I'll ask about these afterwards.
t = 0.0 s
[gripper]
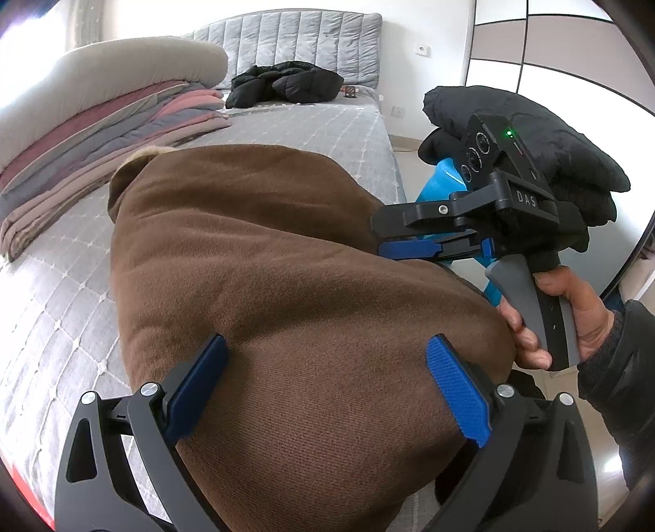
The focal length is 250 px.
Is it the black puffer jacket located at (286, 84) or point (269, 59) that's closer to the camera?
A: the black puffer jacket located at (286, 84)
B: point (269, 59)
A: the black puffer jacket located at (286, 84)
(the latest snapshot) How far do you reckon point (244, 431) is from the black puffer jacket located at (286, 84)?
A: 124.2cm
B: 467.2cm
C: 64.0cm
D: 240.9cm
A: 124.2cm
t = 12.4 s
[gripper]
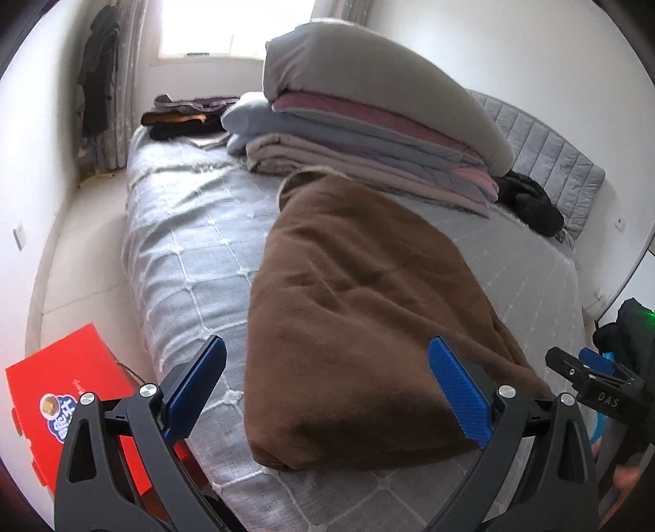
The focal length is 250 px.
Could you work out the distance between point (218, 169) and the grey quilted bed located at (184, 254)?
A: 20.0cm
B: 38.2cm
B: 38.2cm
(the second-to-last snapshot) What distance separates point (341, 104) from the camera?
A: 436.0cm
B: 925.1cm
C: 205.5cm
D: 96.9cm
D: 96.9cm
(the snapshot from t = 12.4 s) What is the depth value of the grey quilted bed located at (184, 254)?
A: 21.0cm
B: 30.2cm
B: 30.2cm
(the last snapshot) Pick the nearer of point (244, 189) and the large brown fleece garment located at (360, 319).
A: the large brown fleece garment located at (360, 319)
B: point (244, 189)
A: the large brown fleece garment located at (360, 319)
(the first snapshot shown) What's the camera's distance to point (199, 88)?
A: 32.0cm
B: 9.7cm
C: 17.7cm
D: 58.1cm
D: 58.1cm
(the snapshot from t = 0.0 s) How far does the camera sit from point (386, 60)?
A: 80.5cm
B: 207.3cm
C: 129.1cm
C: 129.1cm
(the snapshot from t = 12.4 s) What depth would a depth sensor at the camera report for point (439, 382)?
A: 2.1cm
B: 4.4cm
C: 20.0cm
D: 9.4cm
D: 9.4cm
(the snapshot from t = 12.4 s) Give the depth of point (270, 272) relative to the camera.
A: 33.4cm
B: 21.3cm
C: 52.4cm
B: 21.3cm
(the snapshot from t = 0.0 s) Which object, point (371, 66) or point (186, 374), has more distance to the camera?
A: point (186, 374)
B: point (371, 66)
B: point (371, 66)
